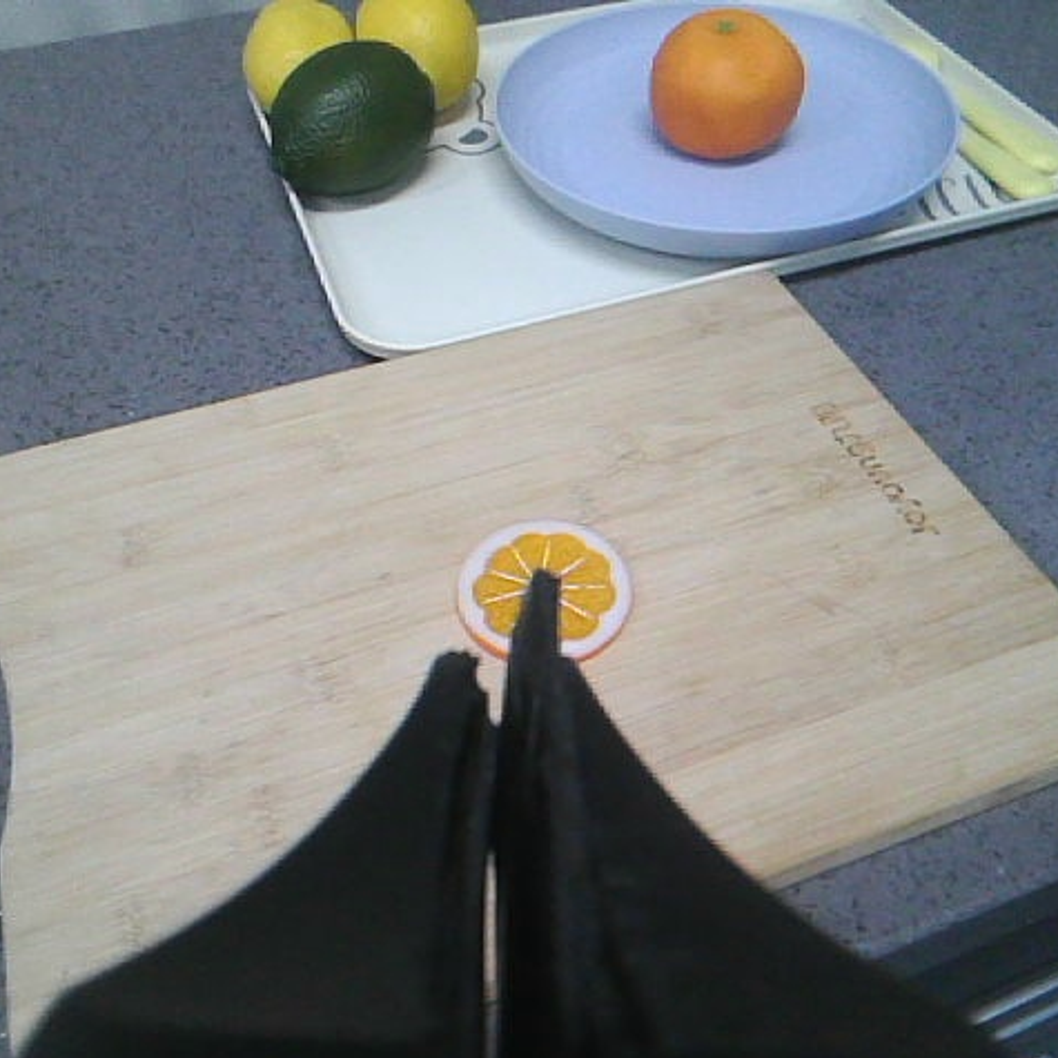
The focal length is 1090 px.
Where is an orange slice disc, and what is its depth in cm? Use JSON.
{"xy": [595, 591], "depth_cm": 35.2}
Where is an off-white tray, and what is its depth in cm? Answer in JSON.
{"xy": [453, 257], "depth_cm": 50.7}
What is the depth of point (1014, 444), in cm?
42.2
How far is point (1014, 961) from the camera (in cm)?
29.0
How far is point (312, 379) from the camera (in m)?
0.429
